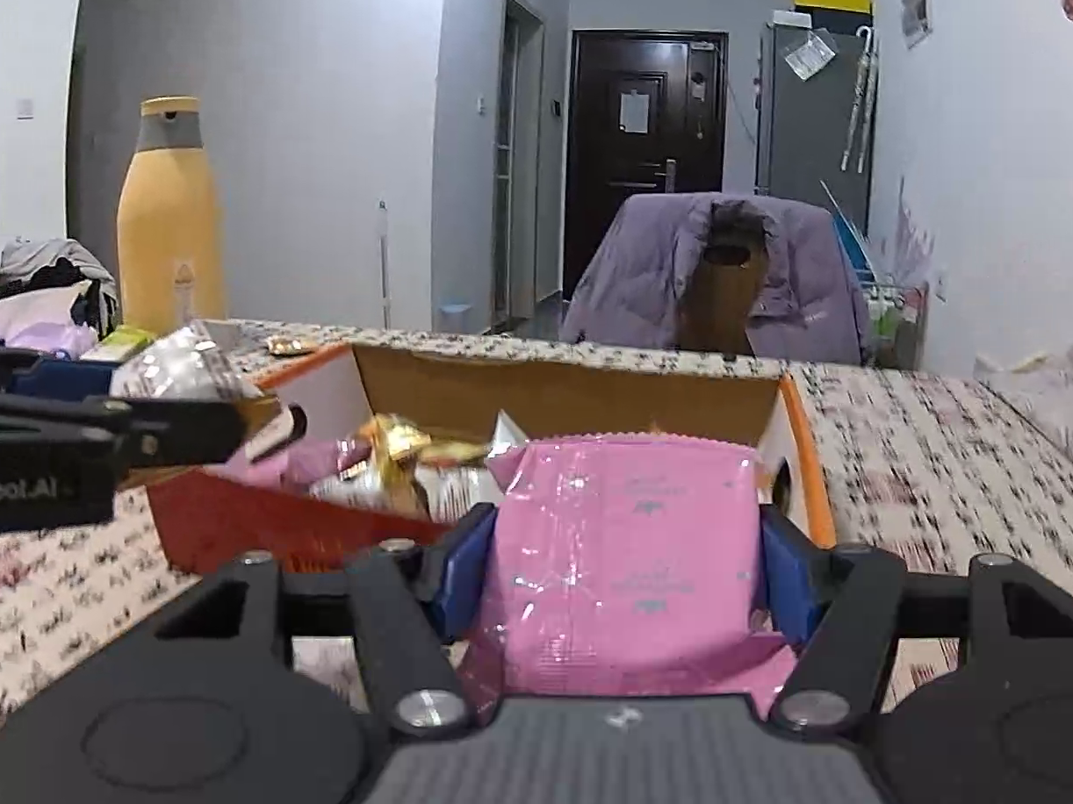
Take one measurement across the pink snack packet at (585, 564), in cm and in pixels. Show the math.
Real span ≈ 5.2 cm
Edge pixels: (489, 559), (759, 575)
Span in the image = √((759 − 489)² + (575 − 559)²) = 270 px
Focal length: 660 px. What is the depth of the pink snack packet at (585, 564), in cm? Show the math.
Distance from the camera = focal length × real span / span in the image = 660 × 5.2 / 270 = 12.7 cm
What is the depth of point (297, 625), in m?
0.081
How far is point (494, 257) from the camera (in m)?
3.728
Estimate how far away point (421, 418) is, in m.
0.476
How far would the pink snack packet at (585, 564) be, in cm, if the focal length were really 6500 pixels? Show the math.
Distance from the camera = focal length × real span / span in the image = 6500 × 5.2 / 270 = 125.2 cm
